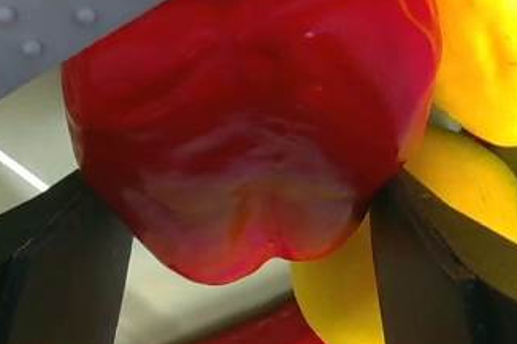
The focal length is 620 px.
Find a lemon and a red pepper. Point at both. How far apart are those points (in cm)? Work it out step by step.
Lemon: at (337, 284), depth ≈ 17.1 cm
Red pepper: at (241, 118), depth ≈ 11.4 cm
Offset across the image ≈ 5.3 cm
Depth offset = 17.1 - 11.4 = 5.7 cm
Straight-line distance = √(offset across the image² + depth offset²) = √(5.3² + 5.7²) = 7.8 cm
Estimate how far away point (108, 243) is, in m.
0.12
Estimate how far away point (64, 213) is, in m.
0.10
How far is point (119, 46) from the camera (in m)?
0.11
